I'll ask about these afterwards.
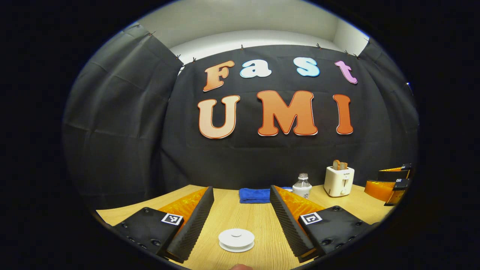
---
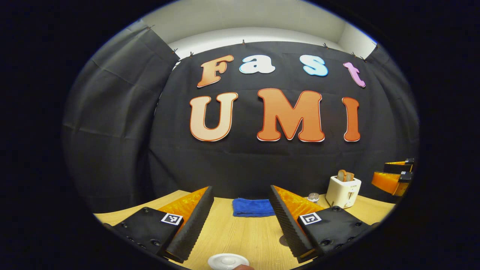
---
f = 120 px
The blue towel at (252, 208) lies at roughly 19.0 in from the camera.
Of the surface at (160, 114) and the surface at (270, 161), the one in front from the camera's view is the surface at (270, 161).
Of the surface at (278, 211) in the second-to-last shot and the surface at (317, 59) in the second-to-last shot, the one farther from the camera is the surface at (317, 59) in the second-to-last shot.
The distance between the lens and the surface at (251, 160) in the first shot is 28.4 in.
